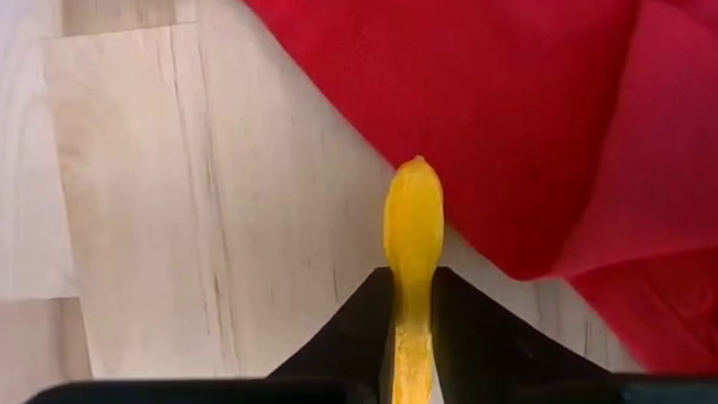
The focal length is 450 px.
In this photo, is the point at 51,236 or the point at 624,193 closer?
the point at 624,193

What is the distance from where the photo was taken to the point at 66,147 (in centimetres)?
11.8

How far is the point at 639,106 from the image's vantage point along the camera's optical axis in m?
0.094

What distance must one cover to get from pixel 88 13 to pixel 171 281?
0.234ft

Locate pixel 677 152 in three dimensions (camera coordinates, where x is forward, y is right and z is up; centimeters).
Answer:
(9.4, 7.0, 1.1)

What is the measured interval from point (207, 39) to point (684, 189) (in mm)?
117

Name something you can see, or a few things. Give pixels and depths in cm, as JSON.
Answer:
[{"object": "banana", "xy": [410, 249], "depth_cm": 10.1}]

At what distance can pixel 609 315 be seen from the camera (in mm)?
106

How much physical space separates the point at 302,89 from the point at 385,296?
0.055m

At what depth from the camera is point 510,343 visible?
6.6 cm

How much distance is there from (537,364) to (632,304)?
0.062 m

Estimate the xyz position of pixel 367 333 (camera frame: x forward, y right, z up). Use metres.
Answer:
(0.071, 0.001, -0.021)

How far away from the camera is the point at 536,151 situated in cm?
10.1

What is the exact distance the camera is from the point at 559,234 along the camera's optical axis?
0.337 ft

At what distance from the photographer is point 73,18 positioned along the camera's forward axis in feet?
0.377

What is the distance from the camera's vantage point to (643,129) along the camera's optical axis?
0.095 m

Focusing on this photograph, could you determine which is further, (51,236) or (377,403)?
(51,236)

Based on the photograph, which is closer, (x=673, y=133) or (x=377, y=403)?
(x=377, y=403)
